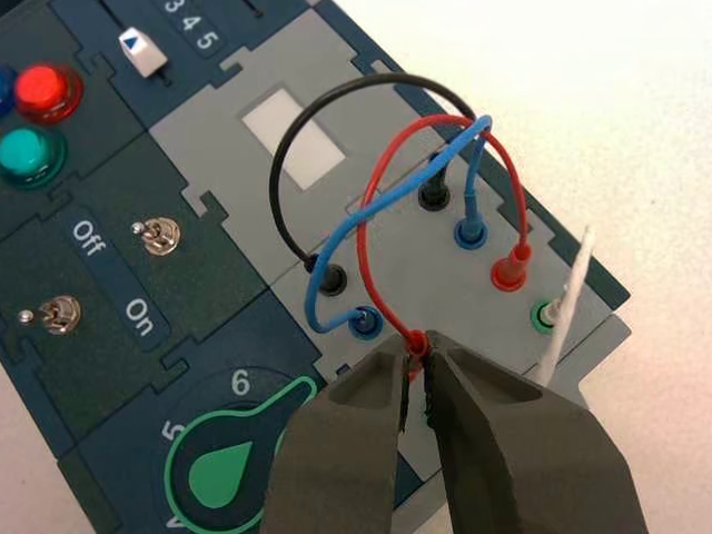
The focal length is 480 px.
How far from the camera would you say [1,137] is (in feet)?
0.691

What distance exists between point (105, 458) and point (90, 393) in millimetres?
26

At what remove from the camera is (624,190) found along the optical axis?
0.258 meters

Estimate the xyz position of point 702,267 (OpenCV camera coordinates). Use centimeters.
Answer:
(18.8, 0.0, 24.2)

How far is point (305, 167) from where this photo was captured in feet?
0.654

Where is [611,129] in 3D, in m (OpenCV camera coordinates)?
(0.150, -0.081, 0.267)

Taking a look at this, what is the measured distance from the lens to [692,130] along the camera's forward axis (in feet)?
0.852

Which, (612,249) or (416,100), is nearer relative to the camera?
(416,100)

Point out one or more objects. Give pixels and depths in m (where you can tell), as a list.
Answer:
- white lead (571, 294)
- blue plug (366, 323): 0.174 m
- blue wire (397, 195)
- black wire (280, 158)
- grey socket panel (408, 268): 0.182 m

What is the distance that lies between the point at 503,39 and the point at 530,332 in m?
0.207

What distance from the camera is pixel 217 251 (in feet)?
0.640

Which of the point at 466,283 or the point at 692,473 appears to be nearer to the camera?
the point at 466,283

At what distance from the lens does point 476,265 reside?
0.179 m

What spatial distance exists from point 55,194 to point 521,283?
19.9 cm

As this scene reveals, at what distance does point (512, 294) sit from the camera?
0.572 feet

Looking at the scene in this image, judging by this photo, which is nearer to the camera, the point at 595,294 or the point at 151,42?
the point at 595,294

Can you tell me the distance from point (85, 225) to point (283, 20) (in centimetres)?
12.6

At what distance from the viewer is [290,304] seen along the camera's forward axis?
0.186 meters
